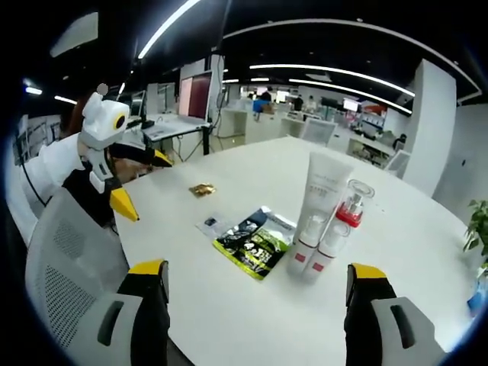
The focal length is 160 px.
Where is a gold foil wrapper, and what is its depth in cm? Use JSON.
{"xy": [200, 188], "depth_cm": 44.5}
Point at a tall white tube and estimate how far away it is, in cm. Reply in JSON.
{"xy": [324, 189], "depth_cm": 19.6}
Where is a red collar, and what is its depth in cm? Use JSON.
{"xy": [353, 206], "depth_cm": 17.7}
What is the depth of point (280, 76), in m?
4.36
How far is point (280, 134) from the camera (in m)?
2.54
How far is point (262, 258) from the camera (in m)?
0.27
